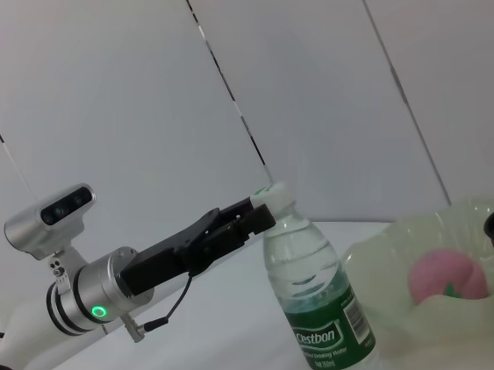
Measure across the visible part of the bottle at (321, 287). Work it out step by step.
Real size ≈ 5.9 cm
Endpoints: (281, 306), (347, 276)
Size in the image = √((347 - 281)² + (306 - 276)²) = 72 px
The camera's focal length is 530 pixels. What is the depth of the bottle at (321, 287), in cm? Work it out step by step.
Depth = focal length × real size / size in the image = 530 × 5.9 / 72 = 43.4 cm
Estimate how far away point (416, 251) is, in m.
0.560
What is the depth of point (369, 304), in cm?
51.9
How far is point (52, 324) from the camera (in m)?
0.473
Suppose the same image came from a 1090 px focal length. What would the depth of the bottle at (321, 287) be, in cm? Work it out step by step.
Depth = focal length × real size / size in the image = 1090 × 5.9 / 72 = 89.3 cm
